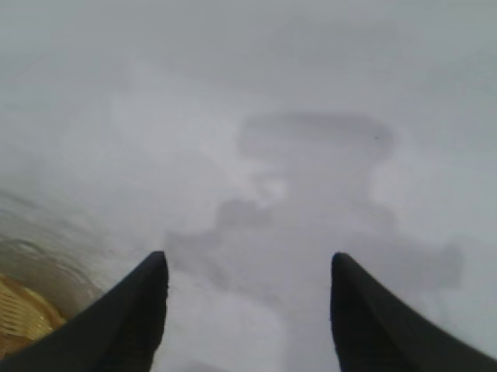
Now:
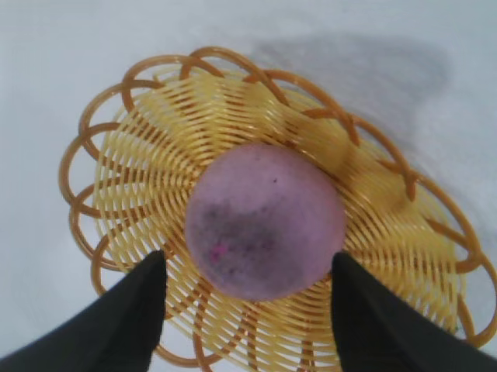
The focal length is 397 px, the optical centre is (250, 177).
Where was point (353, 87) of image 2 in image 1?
[22, 235]
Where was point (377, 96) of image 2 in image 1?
[38, 236]
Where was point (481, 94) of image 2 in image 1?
[94, 215]
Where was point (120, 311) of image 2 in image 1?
on the gripper
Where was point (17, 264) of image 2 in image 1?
out of view
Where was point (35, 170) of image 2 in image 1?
out of view
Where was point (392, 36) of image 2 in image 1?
[35, 197]
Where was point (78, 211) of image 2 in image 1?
out of view
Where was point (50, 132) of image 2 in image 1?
out of view
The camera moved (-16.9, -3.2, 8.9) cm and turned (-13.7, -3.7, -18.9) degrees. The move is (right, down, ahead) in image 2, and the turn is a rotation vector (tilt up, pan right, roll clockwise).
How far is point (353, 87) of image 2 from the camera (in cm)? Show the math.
In image 1: (22, 235)
Lens distortion: small
Corrected for the turn = (22, 235) rotated by (13.7, 3.7, 18.9) degrees = (60, 69)
Disparity in x = 60 - 353 = -293 px
Pixels from centre = 60 - 250 = -190 px
Depth = (focal length * move right - pixels from centre * move ahead) / disparity = (397 * (-16.9) - (-190) * 8.9) / (-293) = (-6709.3 - (-1691)) / (-293) = -5018.3 / (-293) = 17.1 cm
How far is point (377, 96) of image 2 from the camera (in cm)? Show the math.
In image 1: (38, 236)
Lens distortion: small
Corrected for the turn = (38, 236) rotated by (13.7, 3.7, 18.9) degrees = (75, 75)
Disparity in x = 75 - 377 = -302 px
Pixels from centre = 75 - 250 = -175 px
Depth = (focal length * move right - pixels from centre * move ahead) / disparity = (397 * (-16.9) - (-175) * 8.9) / (-302) = (-6709.3 - (-1557.5)) / (-302) = -5151.8 / (-302) = 17.1 cm
